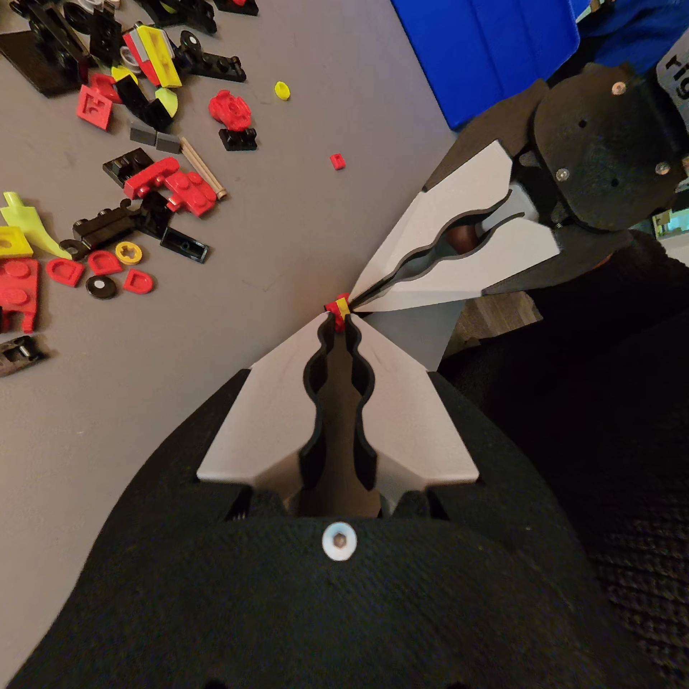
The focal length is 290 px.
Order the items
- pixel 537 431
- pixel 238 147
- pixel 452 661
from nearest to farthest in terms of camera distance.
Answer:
pixel 452 661, pixel 238 147, pixel 537 431

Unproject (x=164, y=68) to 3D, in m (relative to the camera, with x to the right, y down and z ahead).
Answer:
(-0.069, -0.106, 0.111)

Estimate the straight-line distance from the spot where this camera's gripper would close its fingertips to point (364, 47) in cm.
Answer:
21.2

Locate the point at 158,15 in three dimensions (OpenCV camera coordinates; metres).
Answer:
(-0.076, -0.135, 0.118)

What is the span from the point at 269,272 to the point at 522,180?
137 millimetres

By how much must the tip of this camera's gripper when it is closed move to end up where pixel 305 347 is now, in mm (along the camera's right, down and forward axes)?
(-14, 15, -46)

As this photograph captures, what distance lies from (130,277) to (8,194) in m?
0.035

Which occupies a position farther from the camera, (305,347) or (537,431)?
(537,431)

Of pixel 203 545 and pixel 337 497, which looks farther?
pixel 337 497

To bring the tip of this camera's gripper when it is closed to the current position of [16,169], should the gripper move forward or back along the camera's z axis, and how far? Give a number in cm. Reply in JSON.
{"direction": "back", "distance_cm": 6.3}

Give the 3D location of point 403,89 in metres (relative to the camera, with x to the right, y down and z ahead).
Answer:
(0.049, -0.211, 0.240)

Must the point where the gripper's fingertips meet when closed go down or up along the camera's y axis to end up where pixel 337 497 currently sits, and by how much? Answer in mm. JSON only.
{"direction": "down", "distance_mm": 95}

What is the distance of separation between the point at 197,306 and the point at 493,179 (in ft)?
0.481

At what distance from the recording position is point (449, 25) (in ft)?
0.762

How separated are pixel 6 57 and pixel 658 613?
0.301 meters

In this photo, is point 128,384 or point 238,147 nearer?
point 128,384

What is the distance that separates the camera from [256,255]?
0.453 feet

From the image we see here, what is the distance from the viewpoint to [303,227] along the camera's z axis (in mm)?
158

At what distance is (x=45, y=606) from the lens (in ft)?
0.272

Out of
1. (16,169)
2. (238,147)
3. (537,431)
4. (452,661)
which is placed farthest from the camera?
(537,431)

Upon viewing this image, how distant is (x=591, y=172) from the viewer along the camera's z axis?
13.2 centimetres

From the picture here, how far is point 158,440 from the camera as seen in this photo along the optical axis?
0.105 metres

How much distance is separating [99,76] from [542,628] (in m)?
0.188

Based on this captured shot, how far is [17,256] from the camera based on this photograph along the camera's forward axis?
0.275 feet

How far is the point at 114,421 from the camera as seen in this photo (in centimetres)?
9.7

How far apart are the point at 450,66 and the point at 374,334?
285mm

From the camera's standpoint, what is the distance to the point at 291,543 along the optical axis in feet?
0.163
